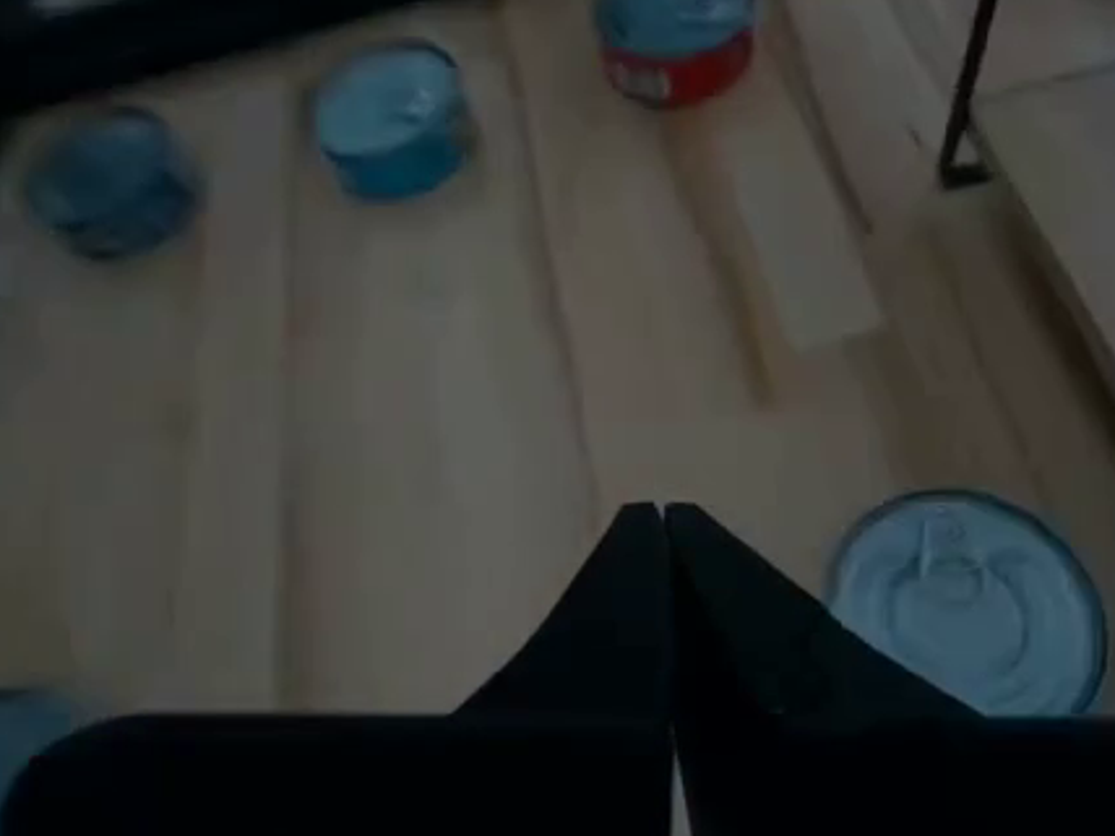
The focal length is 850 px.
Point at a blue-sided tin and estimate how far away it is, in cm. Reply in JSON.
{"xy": [110, 181], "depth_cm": 45.3}
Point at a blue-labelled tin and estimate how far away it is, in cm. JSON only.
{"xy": [394, 126], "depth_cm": 43.1}
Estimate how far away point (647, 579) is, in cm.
8.1
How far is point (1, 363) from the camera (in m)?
0.44
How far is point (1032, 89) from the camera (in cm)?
35.3
